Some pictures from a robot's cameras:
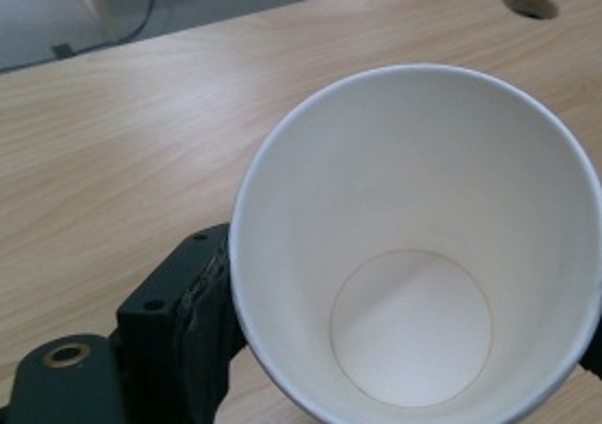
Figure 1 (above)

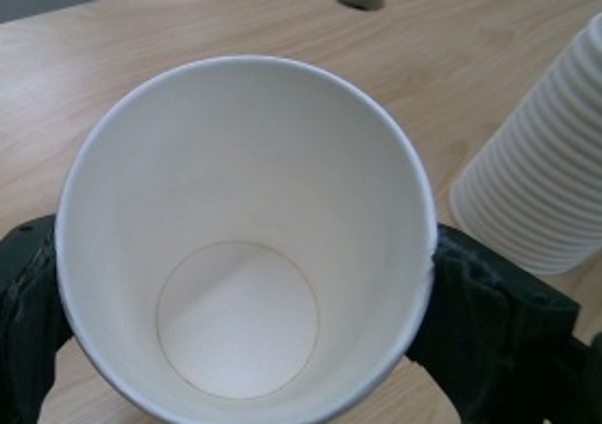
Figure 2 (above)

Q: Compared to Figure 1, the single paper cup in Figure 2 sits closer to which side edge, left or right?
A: Left.
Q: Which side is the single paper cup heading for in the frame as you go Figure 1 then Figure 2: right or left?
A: Left.
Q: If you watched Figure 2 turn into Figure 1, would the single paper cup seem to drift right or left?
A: Right.
